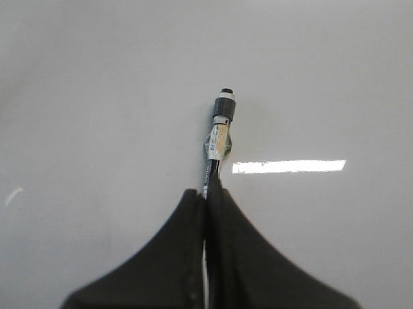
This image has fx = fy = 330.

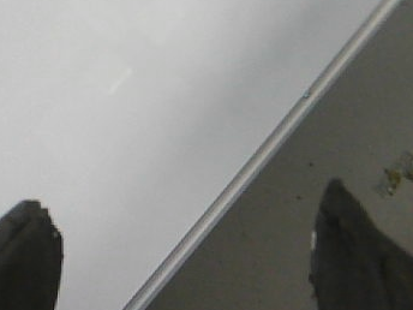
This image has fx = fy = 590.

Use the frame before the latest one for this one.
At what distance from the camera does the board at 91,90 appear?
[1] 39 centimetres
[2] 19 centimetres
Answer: [1] 39 centimetres
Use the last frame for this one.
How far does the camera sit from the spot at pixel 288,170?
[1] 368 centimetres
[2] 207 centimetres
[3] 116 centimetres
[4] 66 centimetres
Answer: [3] 116 centimetres
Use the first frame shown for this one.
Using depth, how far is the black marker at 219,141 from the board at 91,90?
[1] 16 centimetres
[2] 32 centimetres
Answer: [1] 16 centimetres
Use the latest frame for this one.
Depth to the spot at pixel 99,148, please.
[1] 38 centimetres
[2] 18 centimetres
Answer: [1] 38 centimetres
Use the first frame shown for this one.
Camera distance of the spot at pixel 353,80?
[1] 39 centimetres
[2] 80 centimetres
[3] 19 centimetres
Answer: [1] 39 centimetres
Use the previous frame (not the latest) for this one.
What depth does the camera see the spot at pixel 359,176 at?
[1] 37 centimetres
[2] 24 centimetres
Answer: [1] 37 centimetres
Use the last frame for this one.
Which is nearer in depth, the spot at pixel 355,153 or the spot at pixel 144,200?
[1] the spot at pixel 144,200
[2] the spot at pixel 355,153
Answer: [1] the spot at pixel 144,200
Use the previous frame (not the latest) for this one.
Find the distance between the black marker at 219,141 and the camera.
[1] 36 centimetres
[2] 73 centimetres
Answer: [1] 36 centimetres
